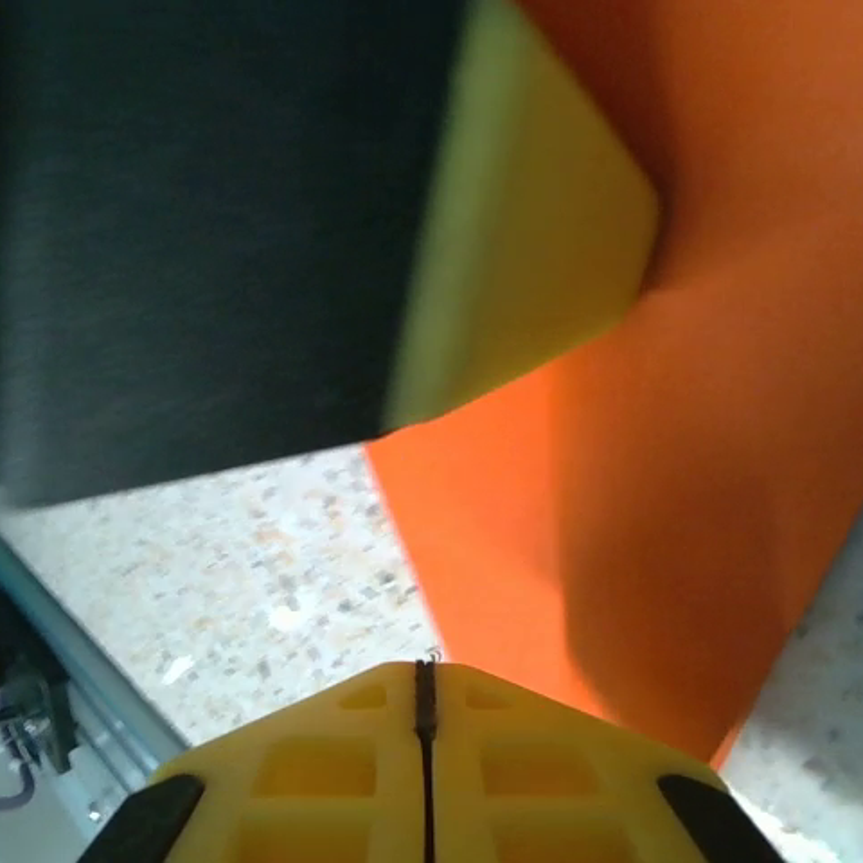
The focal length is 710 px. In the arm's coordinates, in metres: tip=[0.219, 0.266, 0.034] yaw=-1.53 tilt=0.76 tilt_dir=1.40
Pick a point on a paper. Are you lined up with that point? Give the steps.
Paper: at (685, 504)
Going straight down, the gripper lands at: (544, 616)
Error right in the image ≈ 0.020 m
Error up in the image ≈ 0.025 m
Image right, in the arm's axes = (cos(yaw), sin(yaw)) = (cos(-1.53), sin(-1.53)) = (0.041, -0.999)
Image up, in the arm's axes = (-sin(yaw), cos(yaw)) = (0.999, 0.041)
Move = error right × image right + error up × image up = 0.020 × (0.041, -0.999) + 0.025 × (0.999, 0.041) = (0.026, -0.019) m
Target = tip + move = (0.219, 0.266) + (0.026, -0.019) = (0.245, 0.247) m
Length of the move = √(0.026² + (-0.019)²) = 0.032 m
Lined up (within 0.02 m)? 0.032 ≥ 0.02, so no
